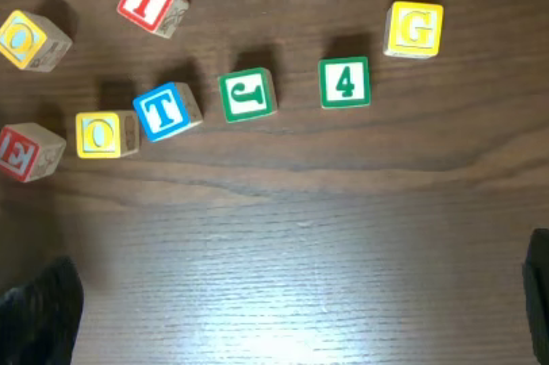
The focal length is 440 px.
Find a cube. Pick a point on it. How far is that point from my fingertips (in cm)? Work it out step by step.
Where the fingertips would meet: pixel (288, 280), depth: about 9.5 cm
Cube: pixel (30, 148), depth: about 29.1 cm
Ahead = object depth - fingertip depth = 29.1 - 9.5 = 19.6 cm
Right of the fingertips: about -17.3 cm
Down from the fingertips: about -1.6 cm
Total distance = sqrt(ahead^2 + right^2 + down^2) = sqrt(19.6^2 + (-17.3)^2 + (-1.6)^2) = 26.2 cm
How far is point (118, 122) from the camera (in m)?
0.285
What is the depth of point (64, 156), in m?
0.322
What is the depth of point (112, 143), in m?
0.286
